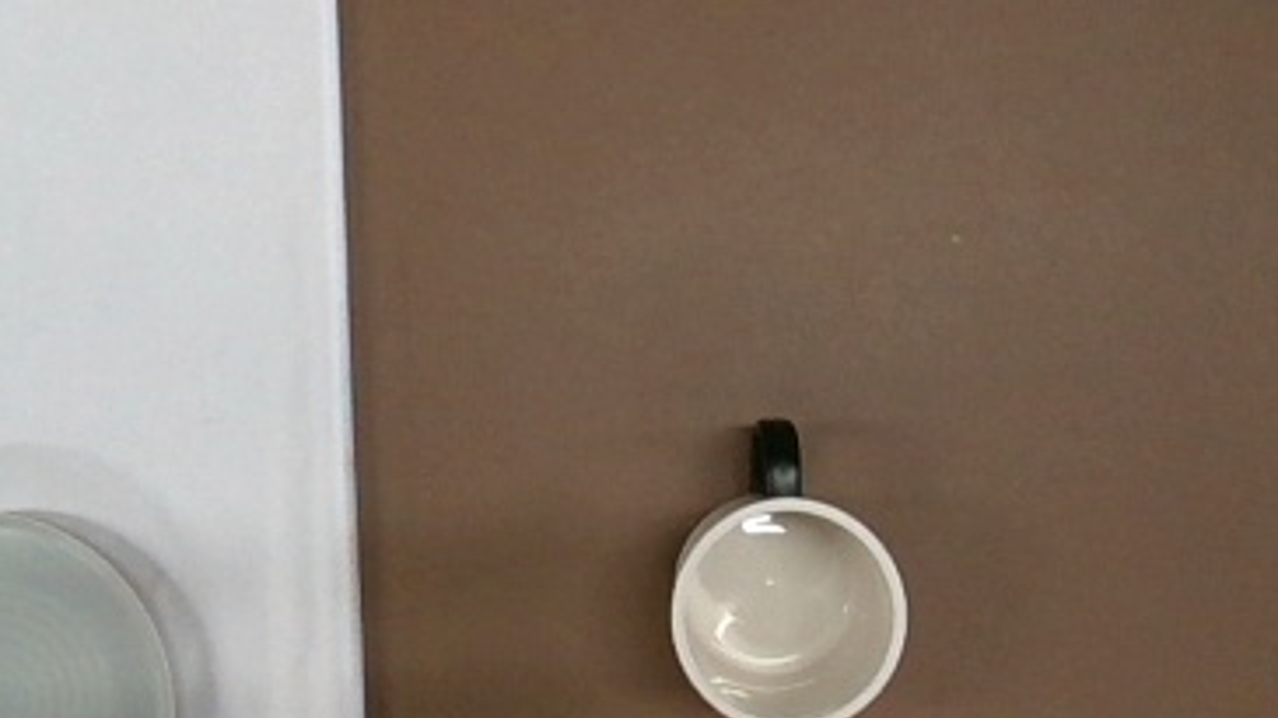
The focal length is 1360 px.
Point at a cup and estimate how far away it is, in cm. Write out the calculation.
Location: (786, 586)
Endpoints: (711, 512), (859, 708)
Size in the image = sqrt((859 - 711)^2 + (708 - 512)^2) = 246 px
True size ≈ 10.0 cm
Distance from the camera = focal length * true size / size in the image = 1360 * 10.0 / 246 = 55.3 cm
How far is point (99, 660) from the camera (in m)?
0.633
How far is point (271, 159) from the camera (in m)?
0.630
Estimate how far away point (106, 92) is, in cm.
63.3
